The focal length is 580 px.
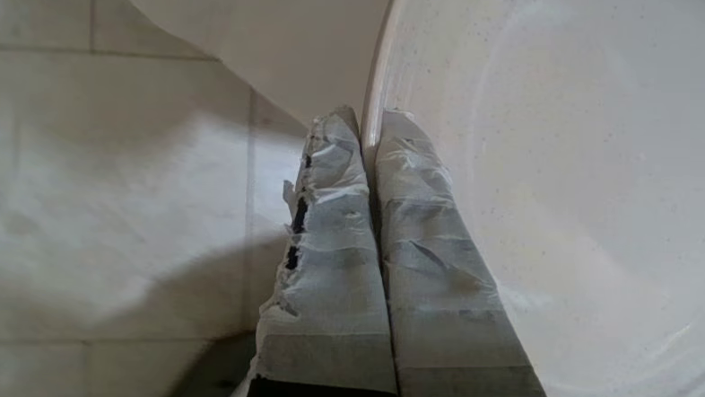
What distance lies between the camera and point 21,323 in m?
0.643

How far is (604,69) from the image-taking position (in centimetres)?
17.3

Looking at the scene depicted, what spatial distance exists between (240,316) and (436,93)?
0.595 meters

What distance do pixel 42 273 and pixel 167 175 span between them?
0.176 meters

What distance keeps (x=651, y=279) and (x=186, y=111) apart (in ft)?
1.840

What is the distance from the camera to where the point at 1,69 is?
1.984 feet

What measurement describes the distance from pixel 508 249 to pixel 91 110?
581mm

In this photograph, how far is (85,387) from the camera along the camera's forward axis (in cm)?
66.9

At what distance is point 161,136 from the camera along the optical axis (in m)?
0.654

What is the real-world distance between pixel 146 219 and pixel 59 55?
0.206 m

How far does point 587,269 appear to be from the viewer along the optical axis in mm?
185

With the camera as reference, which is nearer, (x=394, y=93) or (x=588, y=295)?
(x=394, y=93)

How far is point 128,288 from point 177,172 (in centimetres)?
14.6

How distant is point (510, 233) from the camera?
174 millimetres

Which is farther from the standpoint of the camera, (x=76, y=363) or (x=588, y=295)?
(x=76, y=363)

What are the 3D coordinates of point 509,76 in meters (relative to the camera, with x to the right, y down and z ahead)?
(0.043, -0.034, 0.162)

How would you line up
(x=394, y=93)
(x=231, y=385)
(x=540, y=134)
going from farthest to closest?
(x=231, y=385), (x=540, y=134), (x=394, y=93)

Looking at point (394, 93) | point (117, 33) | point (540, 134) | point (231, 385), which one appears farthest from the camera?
point (117, 33)

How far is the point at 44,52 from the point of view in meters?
0.614

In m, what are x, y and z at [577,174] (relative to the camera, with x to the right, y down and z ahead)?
(0.067, -0.007, 0.178)

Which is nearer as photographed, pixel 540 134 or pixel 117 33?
pixel 540 134

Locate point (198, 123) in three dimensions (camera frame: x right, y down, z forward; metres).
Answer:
(-0.178, -0.087, 0.663)

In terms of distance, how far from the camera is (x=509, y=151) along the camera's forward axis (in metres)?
0.168
